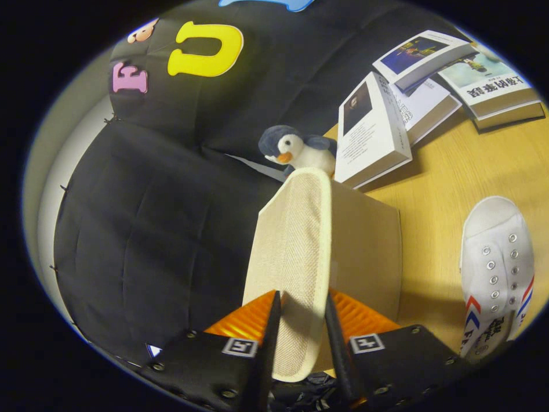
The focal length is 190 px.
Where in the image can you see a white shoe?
(497,270)

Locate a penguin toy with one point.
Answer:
(294, 150)

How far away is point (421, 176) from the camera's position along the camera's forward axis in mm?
230

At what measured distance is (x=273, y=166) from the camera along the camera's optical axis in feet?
3.734

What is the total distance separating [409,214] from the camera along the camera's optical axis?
0.773 feet

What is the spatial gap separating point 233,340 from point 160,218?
97.9 cm

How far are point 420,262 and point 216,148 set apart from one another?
1117mm

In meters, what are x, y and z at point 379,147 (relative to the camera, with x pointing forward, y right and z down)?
(0.225, 0.143, -0.097)

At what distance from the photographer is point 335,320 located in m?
0.085

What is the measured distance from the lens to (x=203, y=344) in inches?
2.30

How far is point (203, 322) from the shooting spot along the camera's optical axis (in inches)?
29.15

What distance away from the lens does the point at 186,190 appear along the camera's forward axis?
954 millimetres

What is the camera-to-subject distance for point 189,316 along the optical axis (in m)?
0.729

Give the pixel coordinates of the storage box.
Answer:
(367, 247)

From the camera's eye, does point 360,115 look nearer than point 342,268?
No

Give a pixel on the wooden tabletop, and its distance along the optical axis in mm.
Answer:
(445, 172), 186 mm

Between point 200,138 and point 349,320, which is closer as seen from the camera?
point 349,320

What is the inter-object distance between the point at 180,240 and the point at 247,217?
15.27 inches

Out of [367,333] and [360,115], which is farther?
[360,115]

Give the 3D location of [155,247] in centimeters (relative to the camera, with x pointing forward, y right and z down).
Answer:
(79.7, -60.6, 22.3)

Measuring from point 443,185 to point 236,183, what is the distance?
986mm
